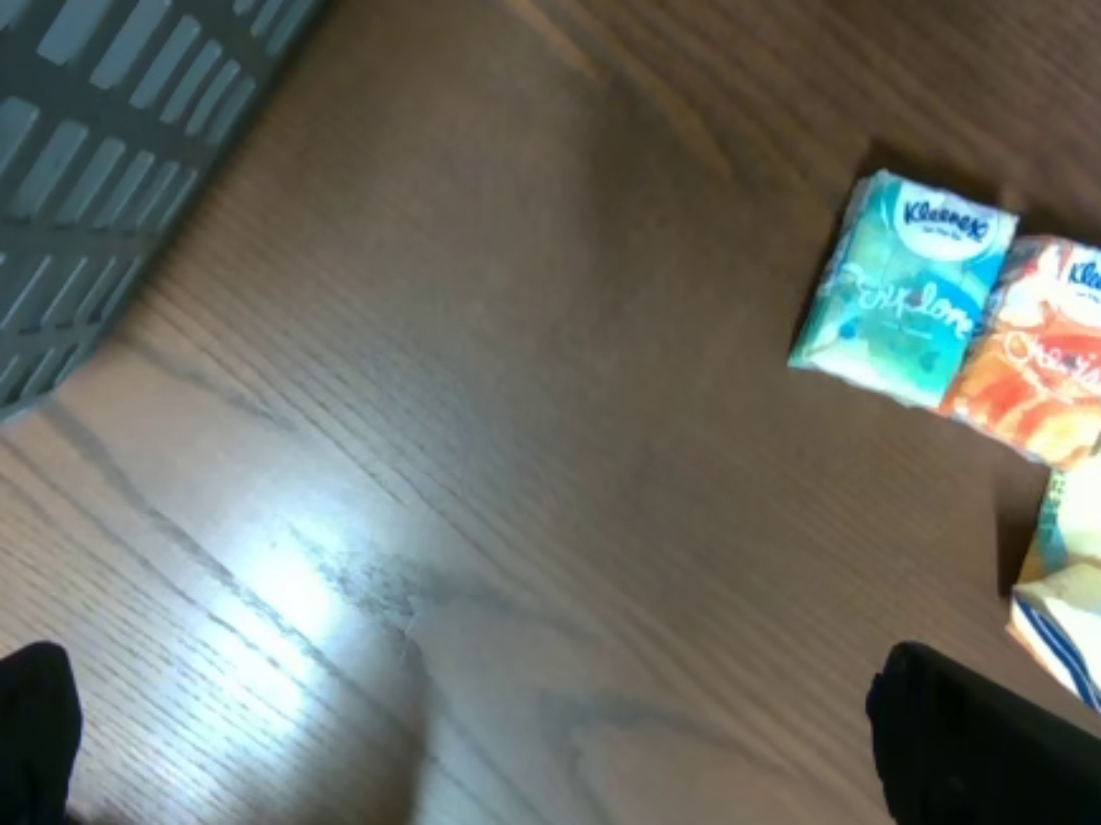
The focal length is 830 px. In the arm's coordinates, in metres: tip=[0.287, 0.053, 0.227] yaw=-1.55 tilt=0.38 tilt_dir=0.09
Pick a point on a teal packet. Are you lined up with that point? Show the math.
Teal packet: pixel (897, 312)
Spot straight below the gripper: (481, 444)
Gap right in the picture ≈ 0.146 m
Gap up in the picture ≈ 0.054 m
Picture right, in the arm's axes = (cos(yaw), sin(yaw)) = (cos(-1.55), sin(-1.55)) = (0.021, -1.000)
Picture up, in the arm's axes = (-sin(yaw), cos(yaw)) = (1.000, 0.021)
Move = gap right × picture right + gap up × picture up = 0.146 × (0.021, -1.000) + 0.054 × (1.000, 0.021) = (0.057, -0.145) m
New position = tip + move = (0.287, 0.053) + (0.057, -0.145) = (0.344, -0.092) m
Length of the move = √(0.057² + (-0.145)²) = 0.156 m
Lined up (within 0.02 m)? 0.156 ≥ 0.02, so no
